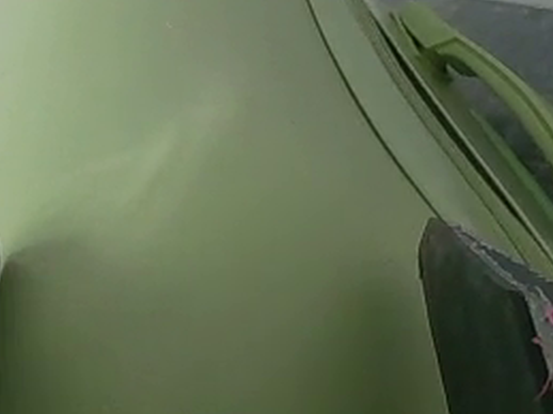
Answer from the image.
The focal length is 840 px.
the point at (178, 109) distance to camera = 15.5cm.
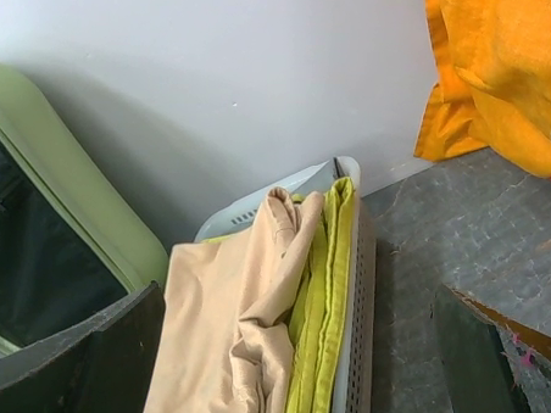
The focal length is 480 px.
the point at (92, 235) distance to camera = 55.1cm.
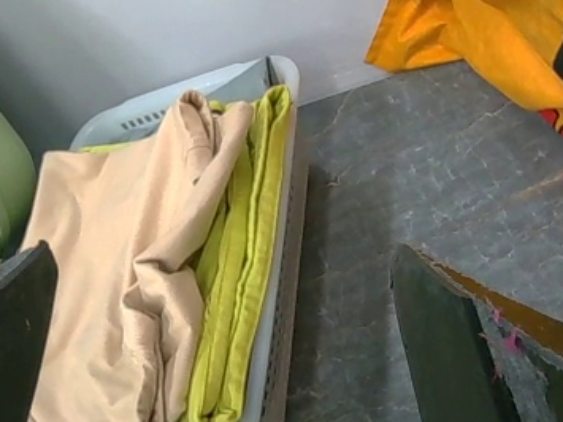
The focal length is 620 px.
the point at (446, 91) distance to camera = 56.4cm.
